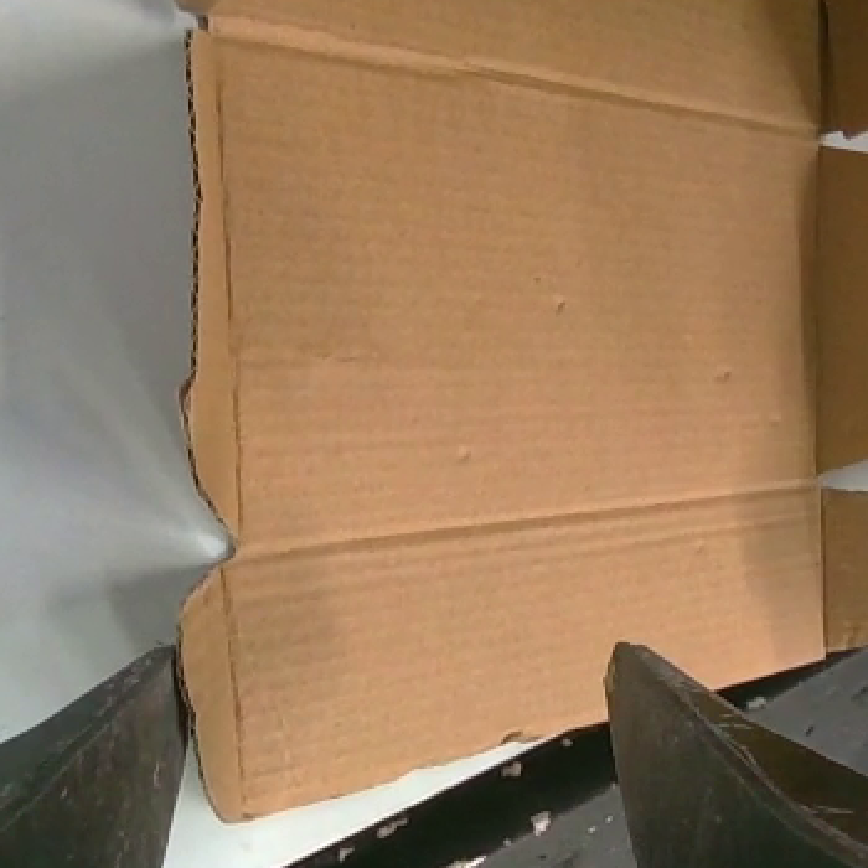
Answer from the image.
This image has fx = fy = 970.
does the box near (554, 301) fall within 20 cm of gripper tips
True or false? Answer: true
